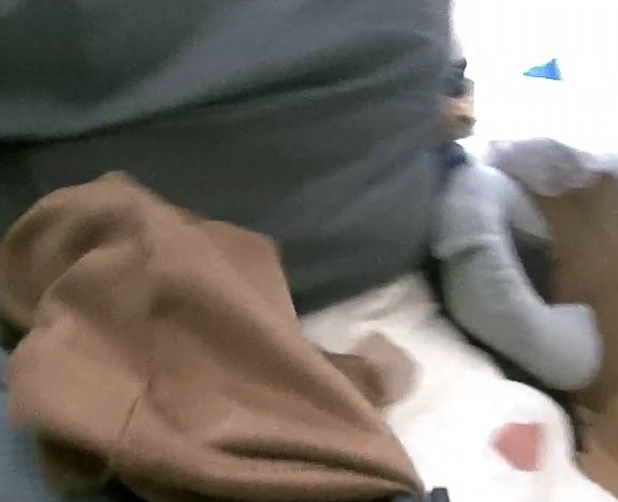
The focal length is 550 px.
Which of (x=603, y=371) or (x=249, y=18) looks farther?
(x=603, y=371)

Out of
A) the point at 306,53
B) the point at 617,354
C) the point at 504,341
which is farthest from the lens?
the point at 617,354

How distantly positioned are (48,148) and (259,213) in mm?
182

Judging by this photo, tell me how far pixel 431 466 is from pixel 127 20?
0.433 metres

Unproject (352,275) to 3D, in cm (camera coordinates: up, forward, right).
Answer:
(-2.3, 51.2, 4.1)

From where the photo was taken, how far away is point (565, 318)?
57.5 centimetres

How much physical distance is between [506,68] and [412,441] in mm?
507

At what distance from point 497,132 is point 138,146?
0.494 meters

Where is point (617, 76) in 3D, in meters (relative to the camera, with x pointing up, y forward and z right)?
(0.252, 0.610, 0.386)

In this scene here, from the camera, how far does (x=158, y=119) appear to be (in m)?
0.371

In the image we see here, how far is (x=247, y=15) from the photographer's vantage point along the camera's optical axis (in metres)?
0.390

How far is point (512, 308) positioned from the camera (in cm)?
53.8

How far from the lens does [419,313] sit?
1.868ft

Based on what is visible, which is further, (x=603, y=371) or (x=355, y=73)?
(x=603, y=371)

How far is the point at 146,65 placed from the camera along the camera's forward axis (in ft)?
1.162

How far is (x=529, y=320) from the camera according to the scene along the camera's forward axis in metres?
0.536

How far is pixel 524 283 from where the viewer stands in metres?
0.547

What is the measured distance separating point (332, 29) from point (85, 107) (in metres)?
0.202

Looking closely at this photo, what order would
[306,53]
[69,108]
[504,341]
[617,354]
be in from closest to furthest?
[69,108] → [306,53] → [504,341] → [617,354]

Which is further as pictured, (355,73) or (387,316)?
(387,316)

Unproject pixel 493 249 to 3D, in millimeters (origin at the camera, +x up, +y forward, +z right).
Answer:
(5, 551, 194)

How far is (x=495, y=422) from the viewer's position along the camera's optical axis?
19.22 inches

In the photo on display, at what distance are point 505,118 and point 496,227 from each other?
0.215m
